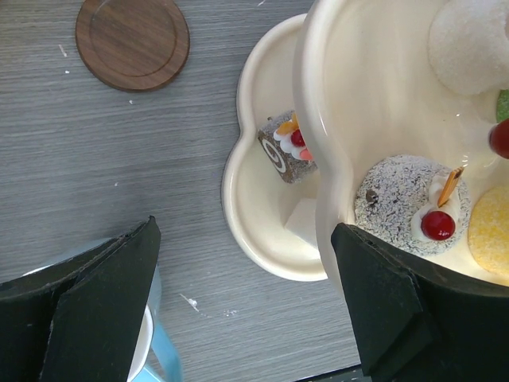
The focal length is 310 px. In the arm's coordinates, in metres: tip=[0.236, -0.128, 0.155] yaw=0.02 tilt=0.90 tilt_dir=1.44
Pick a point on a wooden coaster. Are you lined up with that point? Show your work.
Wooden coaster: pixel (131, 41)
Where the gripper would land if it went straight down: (221, 213)
Error right in the picture ≈ -0.076 m
Error up in the picture ≈ 0.145 m
Picture right, in the arm's axes = (cos(yaw), sin(yaw)) = (cos(0.02), sin(0.02)) = (1.000, 0.020)
Picture up, in the arm's axes = (-sin(yaw), cos(yaw)) = (-0.020, 1.000)
Move = error right · picture right + error up · picture up = -0.076 · (1.000, 0.020) + 0.145 · (-0.020, 1.000) = (-0.079, 0.143) m
New position = tip + move = (0.236, -0.128) + (-0.079, 0.143) = (0.157, 0.015) m
Length of the move = √((-0.079)² + 0.143²) = 0.163 m
Lined up (within 0.02 m)? 0.163 ≥ 0.02, so no
